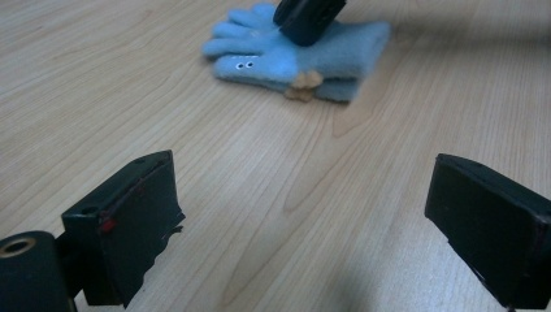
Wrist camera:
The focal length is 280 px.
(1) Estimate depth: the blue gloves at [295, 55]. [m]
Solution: The camera is 0.193 m from the blue gloves at [295, 55].
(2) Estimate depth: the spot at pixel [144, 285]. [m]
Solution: The camera is 0.119 m from the spot at pixel [144, 285].
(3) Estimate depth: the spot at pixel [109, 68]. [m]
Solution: The camera is 0.216 m from the spot at pixel [109, 68].
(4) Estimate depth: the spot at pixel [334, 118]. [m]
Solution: The camera is 0.183 m from the spot at pixel [334, 118].
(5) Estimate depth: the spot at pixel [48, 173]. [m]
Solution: The camera is 0.155 m from the spot at pixel [48, 173].
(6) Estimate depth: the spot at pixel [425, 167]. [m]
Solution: The camera is 0.159 m from the spot at pixel [425, 167].
